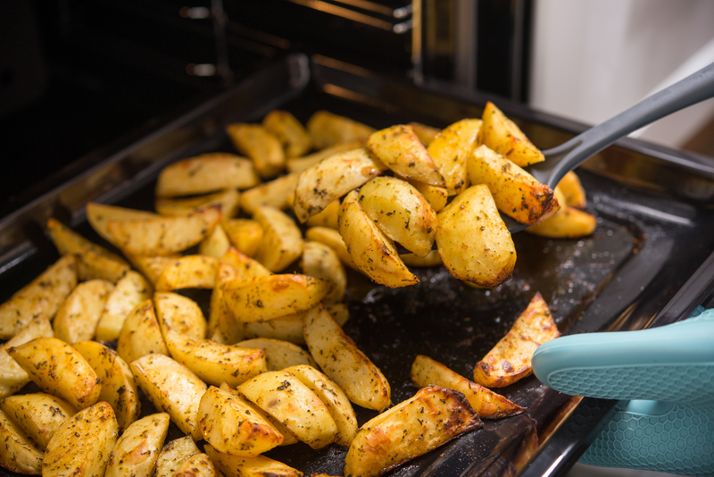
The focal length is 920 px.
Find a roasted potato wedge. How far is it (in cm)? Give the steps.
Pixel: (206, 175)
Edges: (156, 181), (254, 169)
Span in pixels = √((254 - 156)² + (181 - 169)²) = 99 px
True span ≈ 7.1 cm
Depth = focal length × true span / span in pixels = 920 × 7.1 / 99 = 66.0 cm
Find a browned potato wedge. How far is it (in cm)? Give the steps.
Pixel: (463, 386)
Edges: (412, 364), (518, 414)
Span in pixels = √((518 - 412)² + (414 - 364)²) = 117 px
True span ≈ 6.4 cm
Depth = focal length × true span / span in pixels = 920 × 6.4 / 117 = 50.3 cm
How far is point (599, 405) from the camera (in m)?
0.490
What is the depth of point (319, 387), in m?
0.502
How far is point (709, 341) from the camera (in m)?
0.427
